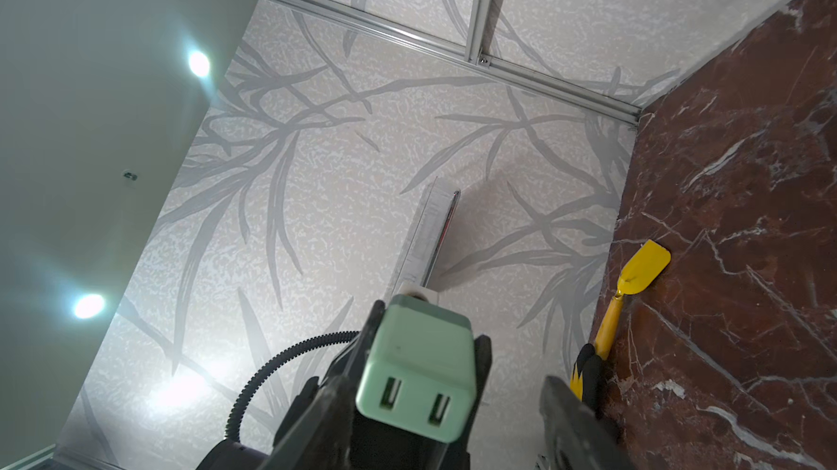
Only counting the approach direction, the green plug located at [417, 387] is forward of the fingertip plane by 13 mm.
